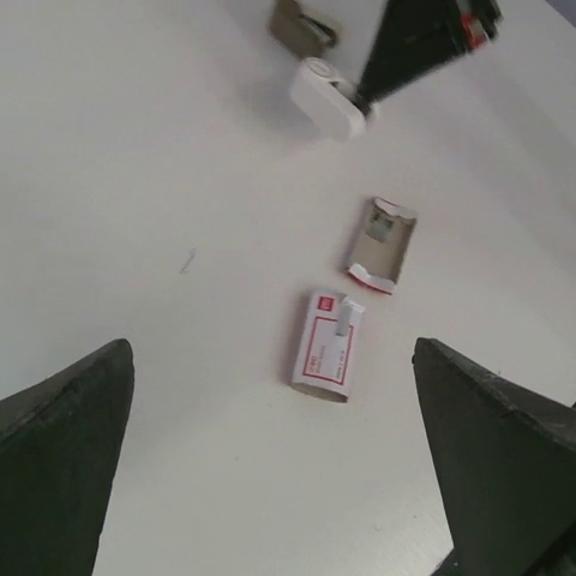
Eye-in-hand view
To center the gripper on the red-and-white sleeve at (328, 355), go left or right? right
To center the gripper on the stapler at (327, 99), go left or right? right
Could you estimate how far the red-and-white sleeve at (328, 355) is from the camera? 32.7 centimetres
